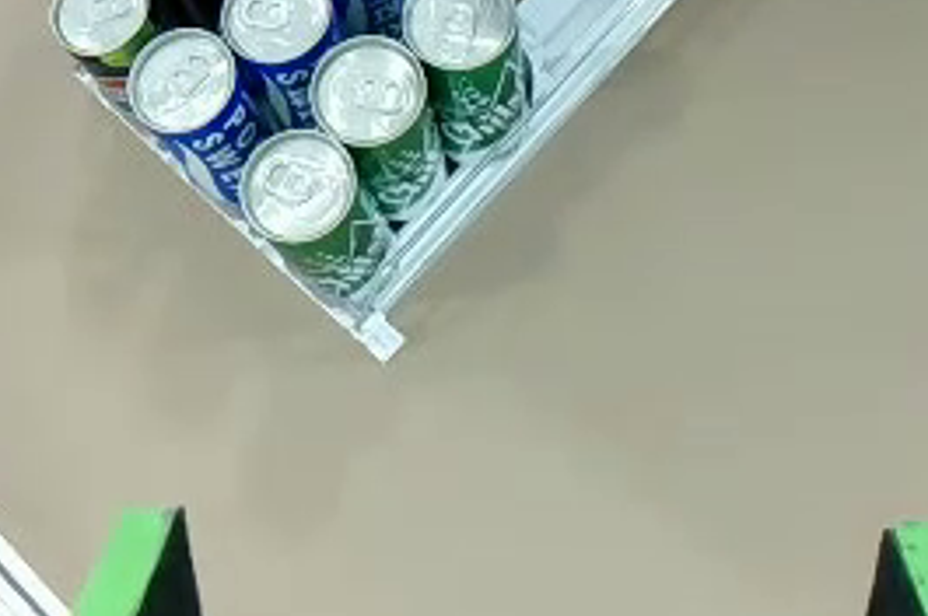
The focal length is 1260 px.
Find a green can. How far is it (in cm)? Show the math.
Pixel: (369, 92)
Edge pixels: (348, 148), (426, 95)
Span in the image = √((426 − 348)² + (148 − 95)²) = 94 px
Real span ≈ 4.1 cm
Depth = focal length × real span / span in the image = 1260 × 4.1 / 94 = 55.0 cm
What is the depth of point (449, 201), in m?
0.671
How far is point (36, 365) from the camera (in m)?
0.670
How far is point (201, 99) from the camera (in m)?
0.556
